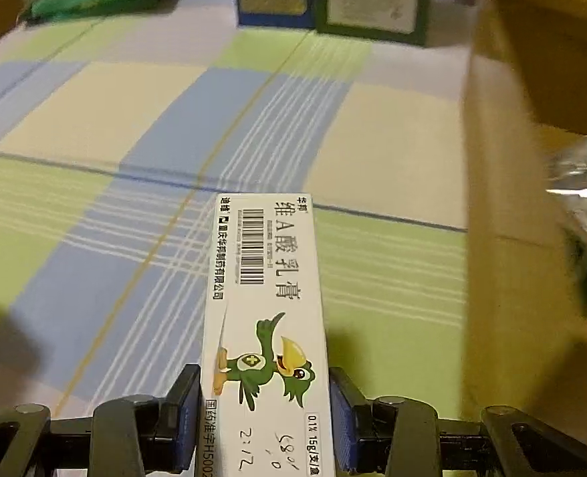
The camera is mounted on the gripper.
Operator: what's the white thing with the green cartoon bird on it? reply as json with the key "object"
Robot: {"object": "medicine box"}
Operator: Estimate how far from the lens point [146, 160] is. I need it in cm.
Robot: 38 centimeters
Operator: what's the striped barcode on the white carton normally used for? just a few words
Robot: scanning to identify the product
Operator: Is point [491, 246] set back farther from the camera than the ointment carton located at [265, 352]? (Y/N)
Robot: Y
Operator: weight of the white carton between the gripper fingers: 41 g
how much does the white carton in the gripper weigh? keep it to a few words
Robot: 41 g
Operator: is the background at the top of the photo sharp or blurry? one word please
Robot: blurry
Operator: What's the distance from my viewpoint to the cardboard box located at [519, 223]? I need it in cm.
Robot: 18 centimeters
